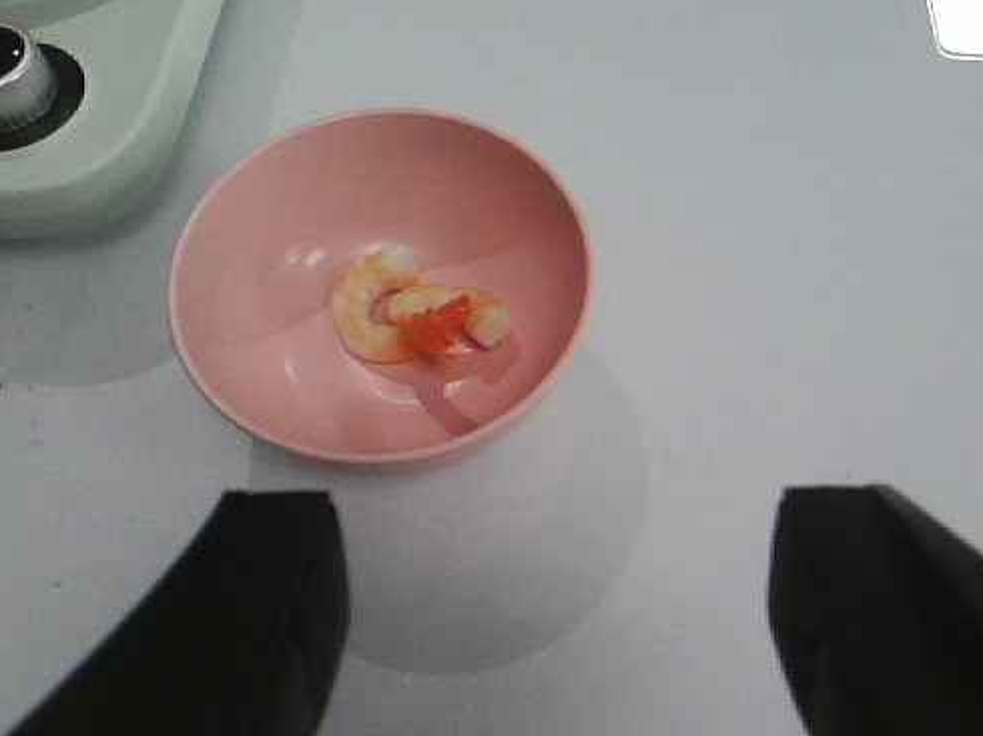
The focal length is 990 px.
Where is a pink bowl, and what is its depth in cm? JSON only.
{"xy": [436, 183], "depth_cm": 36.1}
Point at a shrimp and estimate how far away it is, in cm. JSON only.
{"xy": [388, 269], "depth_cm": 35.9}
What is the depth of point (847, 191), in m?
0.410
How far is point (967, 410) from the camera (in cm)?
35.8
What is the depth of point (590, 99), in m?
0.435
